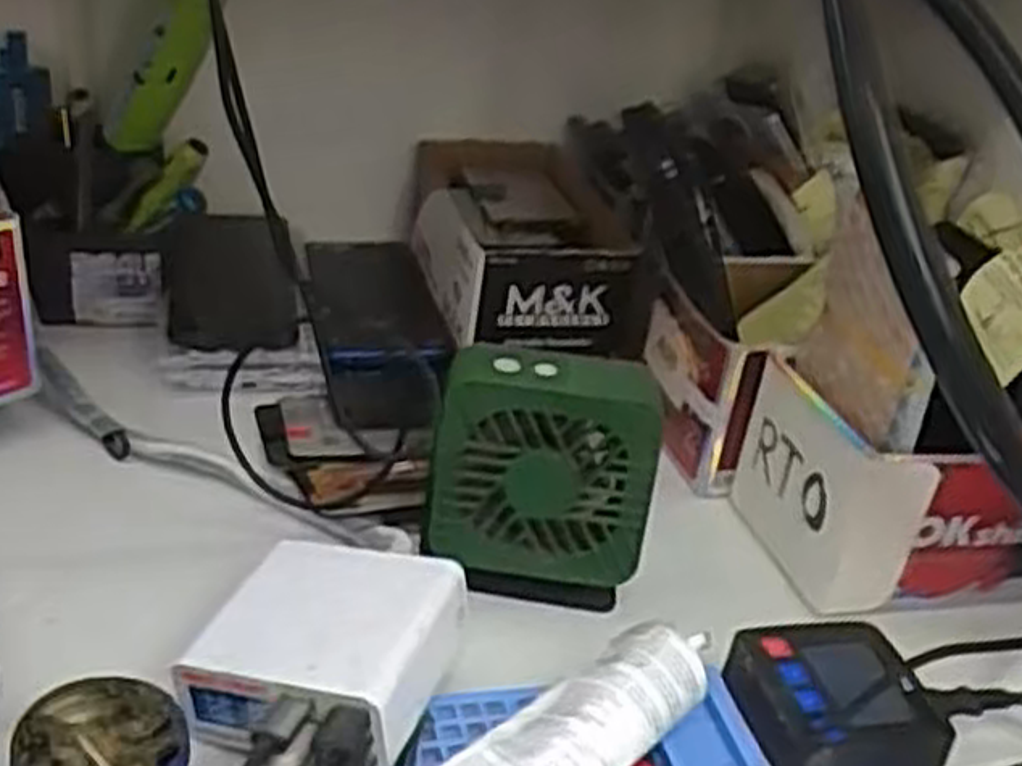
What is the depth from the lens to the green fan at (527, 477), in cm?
54.3
